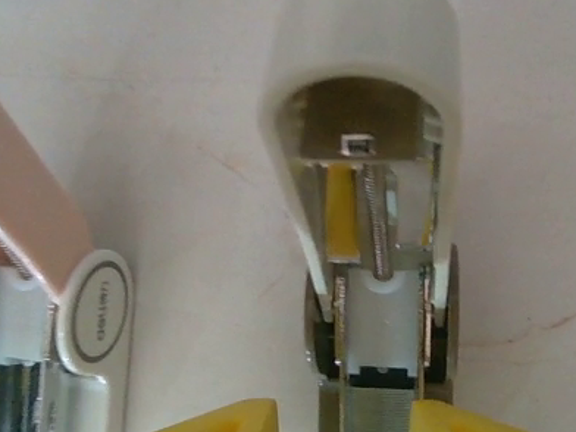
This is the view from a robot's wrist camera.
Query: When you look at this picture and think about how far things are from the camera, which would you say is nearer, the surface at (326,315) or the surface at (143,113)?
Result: surface at (326,315)
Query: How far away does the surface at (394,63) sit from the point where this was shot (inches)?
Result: 2.2
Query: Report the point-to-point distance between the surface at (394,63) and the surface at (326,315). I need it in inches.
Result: 2.3
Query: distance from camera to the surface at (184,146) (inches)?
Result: 5.3
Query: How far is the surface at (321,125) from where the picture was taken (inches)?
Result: 2.6
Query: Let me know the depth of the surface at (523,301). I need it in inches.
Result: 4.6
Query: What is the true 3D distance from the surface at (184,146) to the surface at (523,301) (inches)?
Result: 3.2
